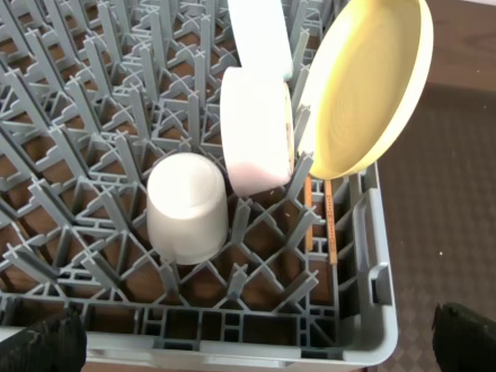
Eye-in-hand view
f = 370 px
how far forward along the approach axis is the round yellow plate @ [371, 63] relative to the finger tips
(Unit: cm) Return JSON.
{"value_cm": 30}
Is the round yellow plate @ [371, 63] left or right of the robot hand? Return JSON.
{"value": "right"}
